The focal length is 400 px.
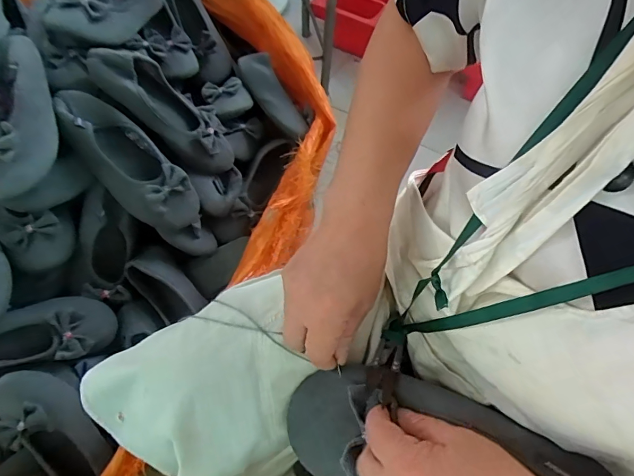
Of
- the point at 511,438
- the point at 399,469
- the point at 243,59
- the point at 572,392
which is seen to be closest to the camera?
the point at 572,392

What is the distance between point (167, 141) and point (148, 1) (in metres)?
0.306

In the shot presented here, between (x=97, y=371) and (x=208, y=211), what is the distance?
0.350m

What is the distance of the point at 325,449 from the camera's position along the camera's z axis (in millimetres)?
321

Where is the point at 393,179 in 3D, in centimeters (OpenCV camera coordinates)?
(6.2, -4.7, 32.4)

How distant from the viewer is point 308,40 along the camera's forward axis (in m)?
1.423

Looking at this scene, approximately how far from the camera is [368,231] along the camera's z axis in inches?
12.23

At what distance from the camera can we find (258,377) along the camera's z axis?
13.28 inches

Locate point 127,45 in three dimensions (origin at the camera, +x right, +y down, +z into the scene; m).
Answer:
(-0.319, -0.324, 0.675)

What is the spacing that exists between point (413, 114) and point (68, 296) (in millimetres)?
587

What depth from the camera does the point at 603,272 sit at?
0.185 m

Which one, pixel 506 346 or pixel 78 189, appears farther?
pixel 78 189

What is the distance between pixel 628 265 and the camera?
17.5 cm

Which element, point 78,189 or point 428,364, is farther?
point 78,189

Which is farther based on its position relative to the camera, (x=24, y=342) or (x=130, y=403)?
(x=24, y=342)

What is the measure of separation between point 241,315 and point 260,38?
751 mm

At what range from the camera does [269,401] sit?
0.341m

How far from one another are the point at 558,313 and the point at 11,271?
693mm

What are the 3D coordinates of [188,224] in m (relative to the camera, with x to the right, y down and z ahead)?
(-0.203, -0.020, 0.629)

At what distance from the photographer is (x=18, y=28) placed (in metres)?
0.664

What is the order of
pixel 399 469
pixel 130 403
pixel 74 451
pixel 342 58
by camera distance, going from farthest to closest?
pixel 342 58 > pixel 74 451 > pixel 130 403 > pixel 399 469

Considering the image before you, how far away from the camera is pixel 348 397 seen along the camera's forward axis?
0.328 m

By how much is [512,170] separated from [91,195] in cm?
58.8
